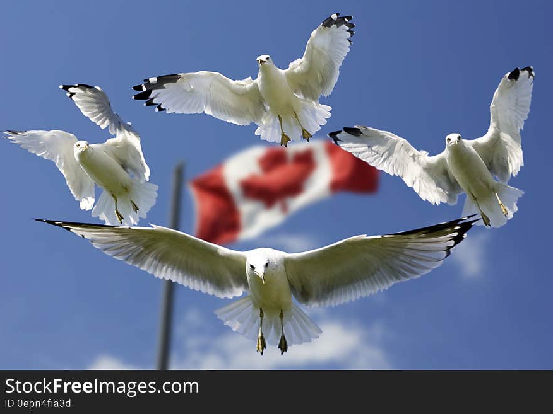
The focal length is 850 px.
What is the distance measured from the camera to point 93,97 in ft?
24.8

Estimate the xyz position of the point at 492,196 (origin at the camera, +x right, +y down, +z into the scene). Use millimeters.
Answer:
(1777, -88, 7040)

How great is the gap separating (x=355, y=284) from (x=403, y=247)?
0.51 meters

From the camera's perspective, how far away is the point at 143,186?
7284 mm

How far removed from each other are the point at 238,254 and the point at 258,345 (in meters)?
0.64

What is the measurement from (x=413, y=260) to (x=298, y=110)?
2529 mm

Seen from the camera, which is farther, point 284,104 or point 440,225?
point 284,104

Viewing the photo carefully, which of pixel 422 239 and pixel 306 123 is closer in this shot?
pixel 422 239

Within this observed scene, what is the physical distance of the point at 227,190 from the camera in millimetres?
11578

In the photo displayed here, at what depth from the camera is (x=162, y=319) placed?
735 cm

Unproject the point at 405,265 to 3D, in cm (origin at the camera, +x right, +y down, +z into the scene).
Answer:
(87, 40, 575)

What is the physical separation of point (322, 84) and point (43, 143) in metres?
2.57

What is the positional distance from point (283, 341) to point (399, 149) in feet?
7.53

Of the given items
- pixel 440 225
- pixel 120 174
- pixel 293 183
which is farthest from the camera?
pixel 293 183

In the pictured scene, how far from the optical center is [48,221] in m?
5.77

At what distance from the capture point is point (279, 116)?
7832 mm

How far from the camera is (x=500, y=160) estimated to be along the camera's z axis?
7.20 metres

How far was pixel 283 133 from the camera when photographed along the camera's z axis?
307 inches

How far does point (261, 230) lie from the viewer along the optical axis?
11.1m

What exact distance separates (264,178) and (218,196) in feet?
2.30

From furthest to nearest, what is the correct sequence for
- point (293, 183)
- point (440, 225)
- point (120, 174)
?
point (293, 183) → point (120, 174) → point (440, 225)

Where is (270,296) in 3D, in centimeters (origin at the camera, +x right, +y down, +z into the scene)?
(-4, 61, 581)
